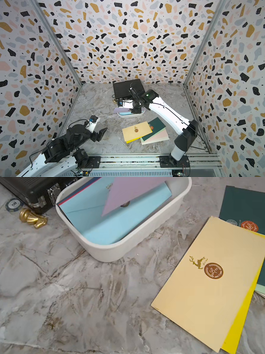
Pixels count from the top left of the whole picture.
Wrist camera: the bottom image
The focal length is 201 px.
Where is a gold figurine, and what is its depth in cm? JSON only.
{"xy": [33, 217], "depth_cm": 40.5}
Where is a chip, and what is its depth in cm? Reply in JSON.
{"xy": [13, 204], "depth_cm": 44.1}
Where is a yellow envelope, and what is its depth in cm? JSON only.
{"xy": [235, 333], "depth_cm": 29.4}
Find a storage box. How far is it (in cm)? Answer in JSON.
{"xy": [127, 246], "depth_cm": 33.7}
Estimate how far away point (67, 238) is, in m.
0.392
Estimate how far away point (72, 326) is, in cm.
30.8
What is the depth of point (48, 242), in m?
0.389
